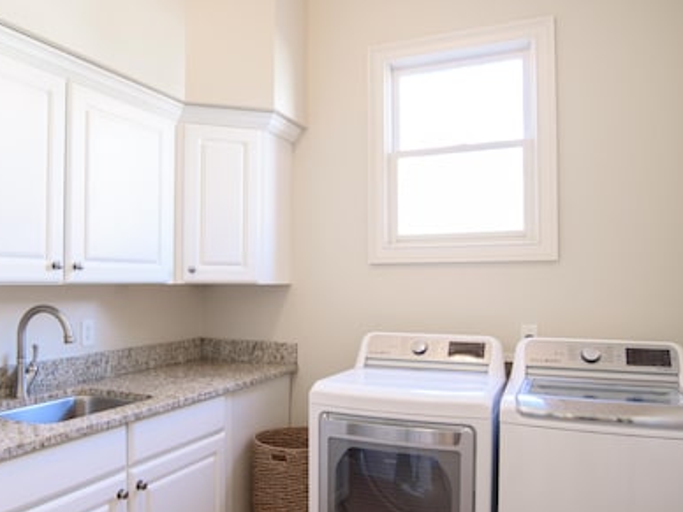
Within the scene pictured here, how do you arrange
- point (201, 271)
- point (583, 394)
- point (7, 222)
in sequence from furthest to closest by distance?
point (201, 271) → point (583, 394) → point (7, 222)

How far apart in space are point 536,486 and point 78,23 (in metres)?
2.22

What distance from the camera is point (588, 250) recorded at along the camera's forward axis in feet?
8.64

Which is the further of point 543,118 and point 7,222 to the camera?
point 543,118

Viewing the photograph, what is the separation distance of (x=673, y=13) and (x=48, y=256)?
104 inches

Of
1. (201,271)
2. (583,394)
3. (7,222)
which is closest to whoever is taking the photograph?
(7,222)

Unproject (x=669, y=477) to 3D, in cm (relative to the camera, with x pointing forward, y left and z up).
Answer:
(185, -100, -68)

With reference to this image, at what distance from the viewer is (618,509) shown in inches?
73.7

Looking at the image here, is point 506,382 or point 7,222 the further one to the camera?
point 506,382

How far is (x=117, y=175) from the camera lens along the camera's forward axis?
2184 millimetres

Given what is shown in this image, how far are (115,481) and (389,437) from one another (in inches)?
37.5

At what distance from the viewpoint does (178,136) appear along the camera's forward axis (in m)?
2.57

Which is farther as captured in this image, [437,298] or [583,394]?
[437,298]

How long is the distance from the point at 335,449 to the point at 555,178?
153 cm

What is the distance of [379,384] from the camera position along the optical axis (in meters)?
2.25

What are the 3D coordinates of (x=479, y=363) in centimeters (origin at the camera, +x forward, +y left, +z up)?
(253, -58, -46)

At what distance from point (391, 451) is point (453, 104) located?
5.73ft

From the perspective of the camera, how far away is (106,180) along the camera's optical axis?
2.13 metres

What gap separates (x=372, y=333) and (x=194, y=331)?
1.02m

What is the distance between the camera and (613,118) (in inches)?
104

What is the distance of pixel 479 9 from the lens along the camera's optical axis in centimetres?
285

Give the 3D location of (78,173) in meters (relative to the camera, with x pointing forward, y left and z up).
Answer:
(2.00, 0.94, 0.29)

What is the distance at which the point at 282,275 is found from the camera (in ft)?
9.75
